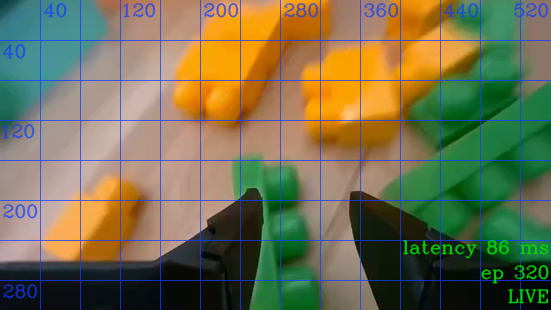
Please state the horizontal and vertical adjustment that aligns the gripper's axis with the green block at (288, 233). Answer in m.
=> left by 0.004 and down by 0.036
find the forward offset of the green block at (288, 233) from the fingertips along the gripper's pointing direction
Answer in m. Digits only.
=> 0.034
